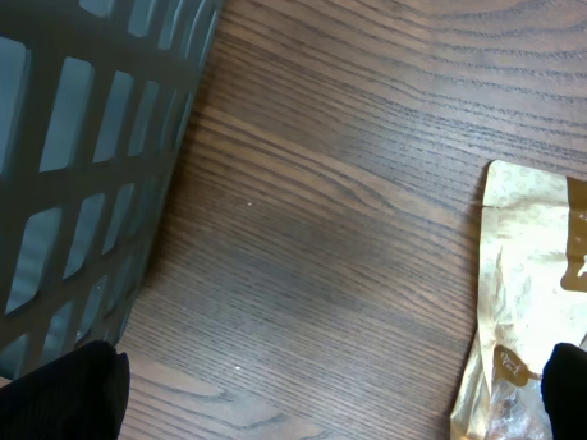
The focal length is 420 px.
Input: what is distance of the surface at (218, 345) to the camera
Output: Roughly 10.4 inches
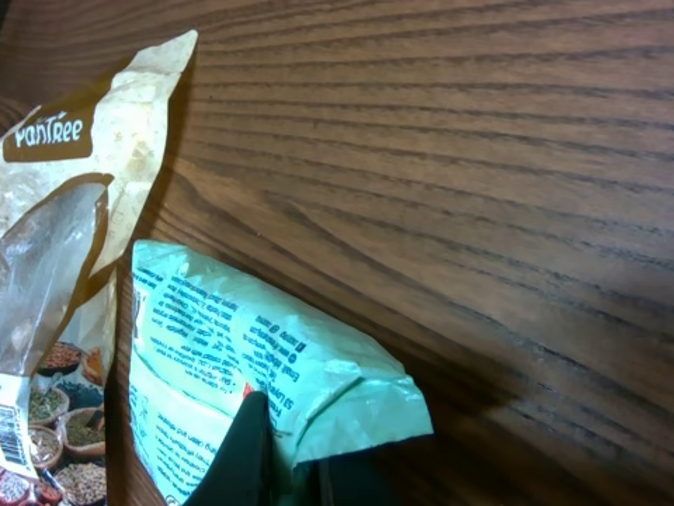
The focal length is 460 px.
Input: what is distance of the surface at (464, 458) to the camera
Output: Roughly 4.4 inches
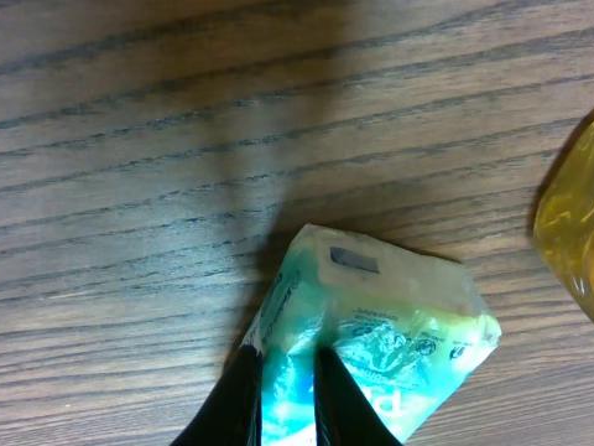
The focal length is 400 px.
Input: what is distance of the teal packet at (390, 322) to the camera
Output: Roughly 3.5 inches
